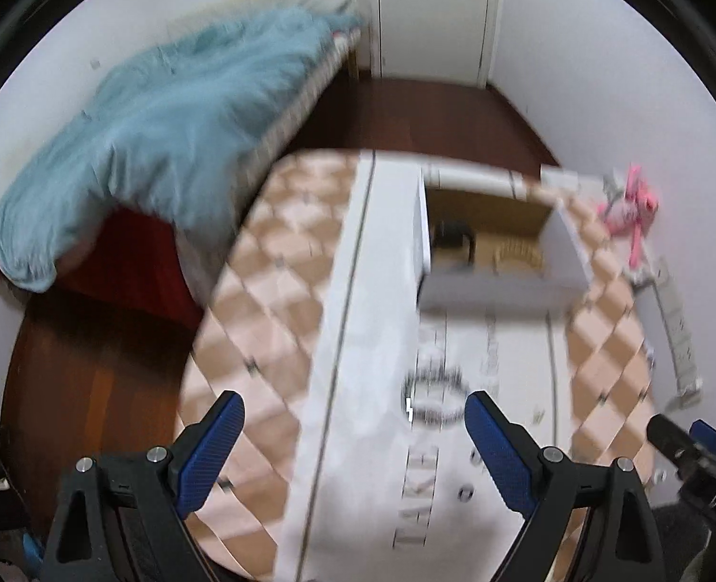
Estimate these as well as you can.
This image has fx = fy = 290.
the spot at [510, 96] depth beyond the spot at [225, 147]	113cm
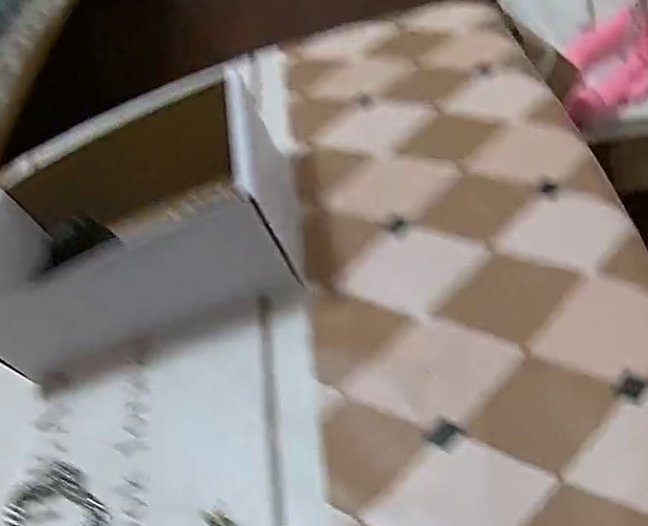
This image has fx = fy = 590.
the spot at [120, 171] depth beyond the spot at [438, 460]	14cm
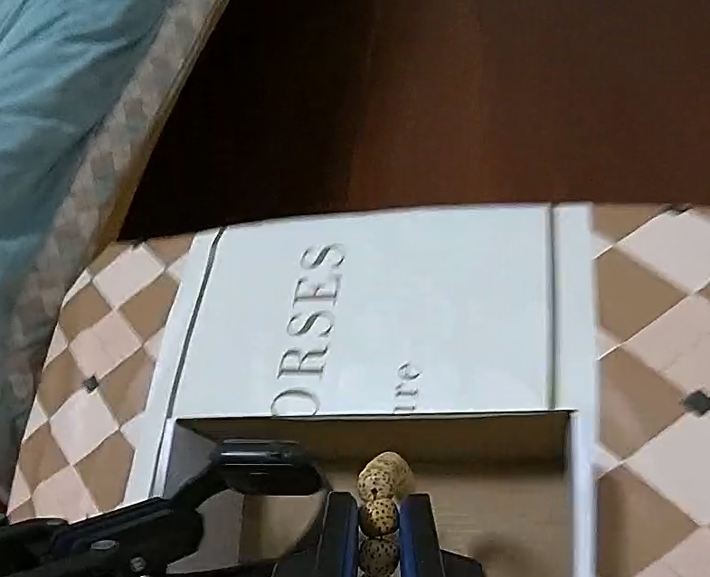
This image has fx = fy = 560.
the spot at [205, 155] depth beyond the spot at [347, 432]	96cm
